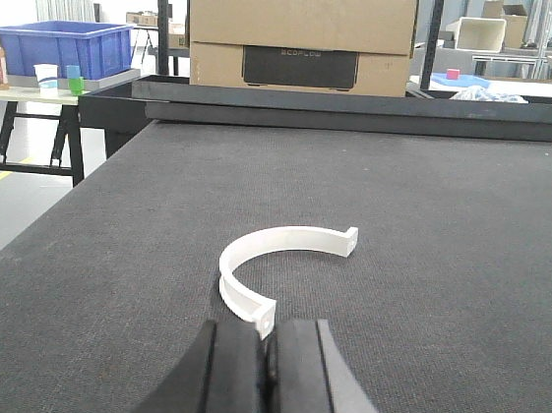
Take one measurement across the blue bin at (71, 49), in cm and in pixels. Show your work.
Physical span ≈ 45.2 cm
Edge pixels: (1, 46), (131, 53)
Span in pixels = √((131 − 1)² + (53 − 46)²) = 130 px
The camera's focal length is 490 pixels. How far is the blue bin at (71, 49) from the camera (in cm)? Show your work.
Distance from the camera = focal length × physical span ÷ span in pixels = 490 × 45.2 ÷ 130 = 170.4 cm
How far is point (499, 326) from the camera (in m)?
0.389
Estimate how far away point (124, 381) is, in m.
0.320
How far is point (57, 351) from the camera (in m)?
0.348
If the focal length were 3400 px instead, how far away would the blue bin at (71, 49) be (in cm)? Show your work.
Distance from the camera = focal length × physical span ÷ span in pixels = 3400 × 45.2 ÷ 130 = 1182.2 cm
